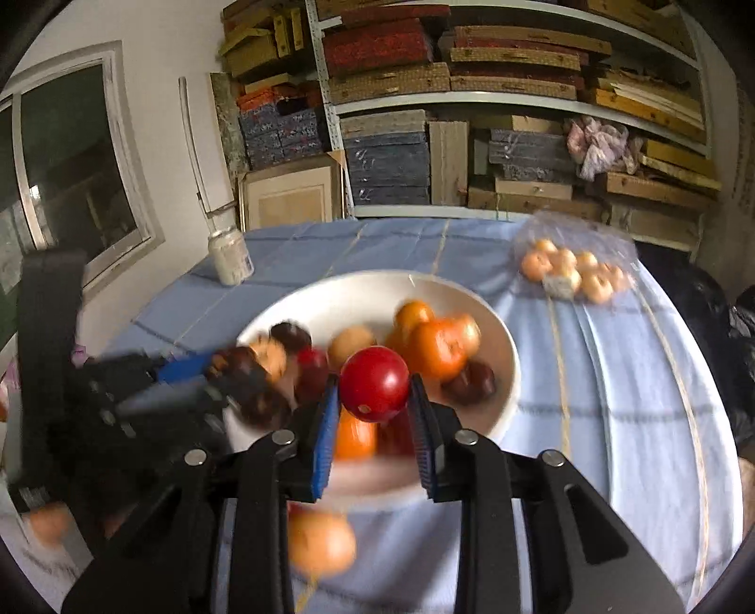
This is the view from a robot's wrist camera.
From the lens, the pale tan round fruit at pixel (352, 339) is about 252 millimetres away.
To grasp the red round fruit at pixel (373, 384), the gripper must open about 28 millimetres.
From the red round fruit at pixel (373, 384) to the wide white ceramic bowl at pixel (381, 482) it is 103 millimetres.
